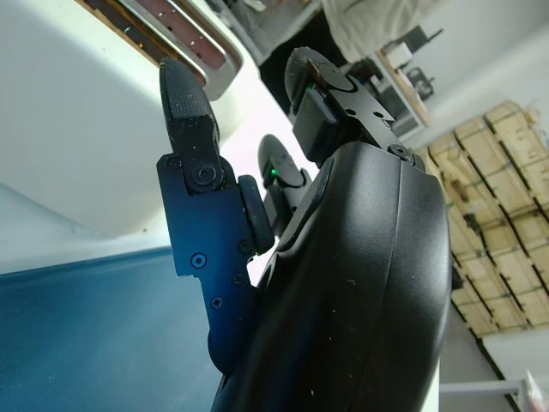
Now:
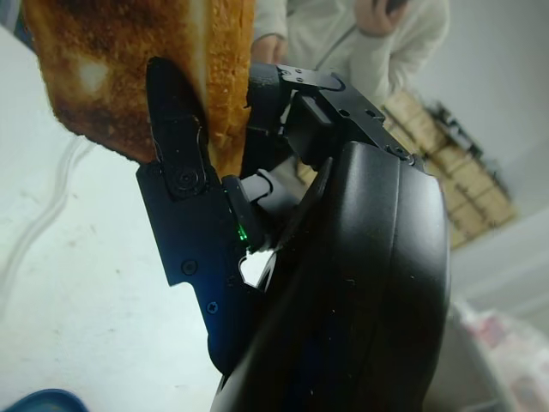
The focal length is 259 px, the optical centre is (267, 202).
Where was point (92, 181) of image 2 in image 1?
[247, 121]
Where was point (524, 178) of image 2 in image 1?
out of view
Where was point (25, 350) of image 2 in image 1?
hidden
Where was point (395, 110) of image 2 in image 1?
[514, 150]
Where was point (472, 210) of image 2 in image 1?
out of view
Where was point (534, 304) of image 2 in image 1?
out of view
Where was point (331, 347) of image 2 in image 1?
on the gripper
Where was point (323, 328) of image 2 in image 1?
on the gripper
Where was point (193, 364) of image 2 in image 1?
hidden
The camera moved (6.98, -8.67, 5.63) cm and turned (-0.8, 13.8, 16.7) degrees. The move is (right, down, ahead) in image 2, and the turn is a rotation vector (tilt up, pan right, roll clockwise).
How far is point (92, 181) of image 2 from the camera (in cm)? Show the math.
In image 1: (247, 121)
Lens distortion: small
Corrected for the turn = (247, 121) rotated by (0.8, -13.8, -16.7) degrees = (157, 131)
Parallax in x = 157 - 92 = 65 px
Pixels from centre = 157 - 267 = -110 px
Depth = (focal length * move right - pixels from centre * move ahead) / parallax = (259 * 6.98 - (-110) * 5.63) / 65 = (1807.82 - (-619.3)) / 65 = 2427.12 / 65 = 37.3 cm
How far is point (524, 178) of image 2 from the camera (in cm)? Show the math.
In image 1: out of view, so can't triangulate
Depth: about 246.2 cm
